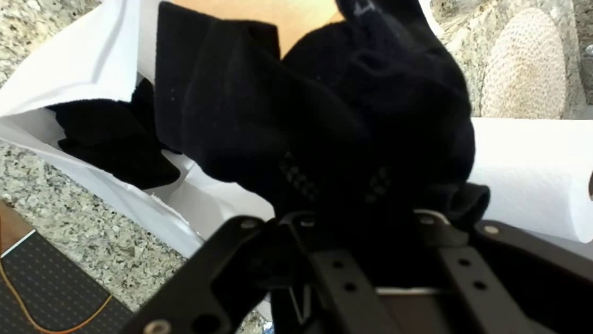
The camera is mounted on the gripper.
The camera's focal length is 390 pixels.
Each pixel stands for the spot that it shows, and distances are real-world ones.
Please estimate how far the point at [225, 232] lies from the point at [114, 122]. Roughly is fine. 41 centimeters
So how far away from us is the point at [30, 319] in this picture? Roughly is fine. 124 centimeters
Need to know the nearer one: the point at [474, 209] or the point at [24, 317]. the point at [474, 209]
what depth is the point at [345, 132] at
Roughly is fine. 12 centimeters
Looking at this photo, is the point at [230, 57] or the point at [114, 122] farther from where the picture was taken? the point at [114, 122]
